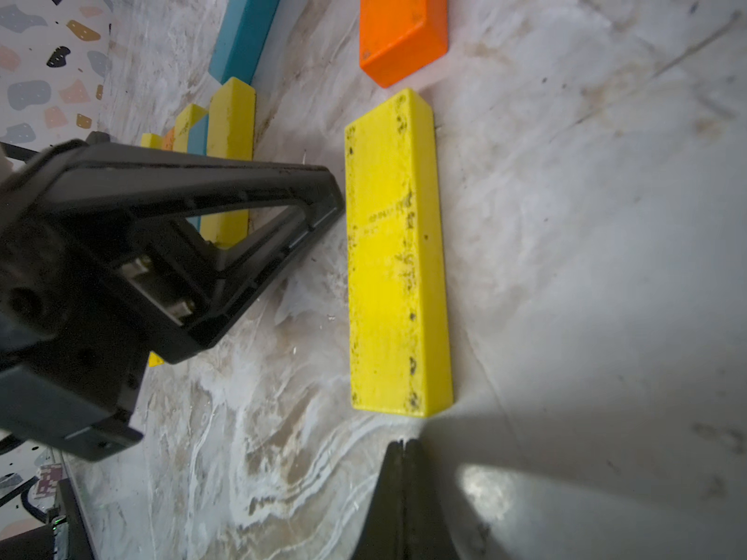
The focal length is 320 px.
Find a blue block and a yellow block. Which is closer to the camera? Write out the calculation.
Blue block: at (241, 36), depth ≈ 17.6 cm
Yellow block: at (400, 365), depth ≈ 8.6 cm
Comparison: 8.6 < 17.6
Closer to the camera: yellow block
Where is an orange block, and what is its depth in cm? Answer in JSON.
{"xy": [403, 28], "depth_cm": 9.7}
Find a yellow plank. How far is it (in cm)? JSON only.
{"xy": [191, 113], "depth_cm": 21.1}
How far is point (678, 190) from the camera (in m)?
0.07
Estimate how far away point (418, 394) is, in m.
0.08
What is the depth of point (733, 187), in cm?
6.0
